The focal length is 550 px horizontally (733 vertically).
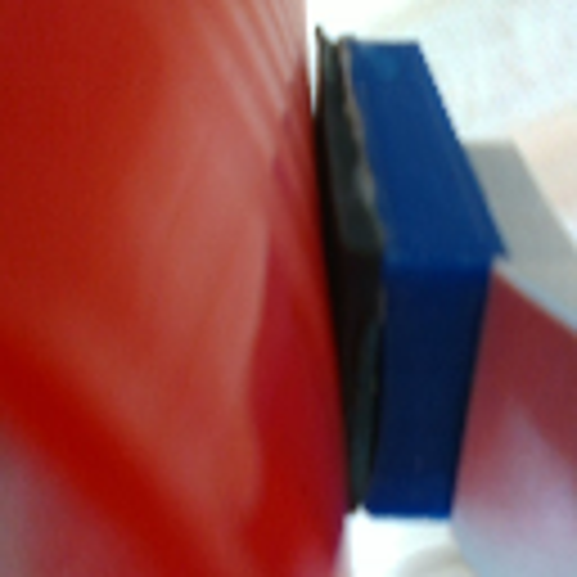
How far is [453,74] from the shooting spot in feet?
0.517

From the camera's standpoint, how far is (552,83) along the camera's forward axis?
0.527ft

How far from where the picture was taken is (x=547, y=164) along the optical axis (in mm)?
173

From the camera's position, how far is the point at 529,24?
152mm

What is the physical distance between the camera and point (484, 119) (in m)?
0.165

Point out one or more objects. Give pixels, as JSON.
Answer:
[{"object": "red cup", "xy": [160, 272]}]

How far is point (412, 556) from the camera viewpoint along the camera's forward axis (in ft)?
0.919
